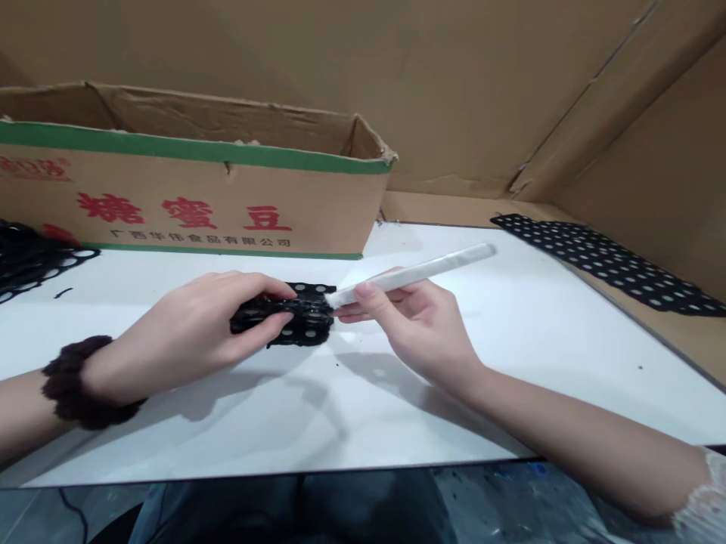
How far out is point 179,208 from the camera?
0.23 m

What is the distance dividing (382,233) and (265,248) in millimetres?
205

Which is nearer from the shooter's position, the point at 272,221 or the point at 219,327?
the point at 219,327

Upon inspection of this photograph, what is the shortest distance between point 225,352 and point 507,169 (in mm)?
680

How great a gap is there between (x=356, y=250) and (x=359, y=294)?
0.18m

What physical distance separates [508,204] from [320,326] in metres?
0.59

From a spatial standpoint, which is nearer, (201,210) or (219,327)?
(219,327)

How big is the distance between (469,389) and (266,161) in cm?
26.9

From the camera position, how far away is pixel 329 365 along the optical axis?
0.20 meters

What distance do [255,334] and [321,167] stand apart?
0.621 ft

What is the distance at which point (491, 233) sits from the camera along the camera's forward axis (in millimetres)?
461

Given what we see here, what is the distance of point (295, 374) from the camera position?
19.1 cm

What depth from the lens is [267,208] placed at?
0.791 ft

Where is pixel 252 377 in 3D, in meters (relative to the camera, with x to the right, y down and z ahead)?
(-0.090, 0.114, 0.182)

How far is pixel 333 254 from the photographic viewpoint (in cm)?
32.5

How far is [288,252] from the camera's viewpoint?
1.005ft

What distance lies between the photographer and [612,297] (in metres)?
0.35

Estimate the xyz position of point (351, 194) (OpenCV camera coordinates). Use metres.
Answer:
(-0.013, -0.103, 0.243)

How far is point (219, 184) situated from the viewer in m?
0.21

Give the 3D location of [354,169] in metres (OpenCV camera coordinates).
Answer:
(-0.009, -0.122, 0.216)
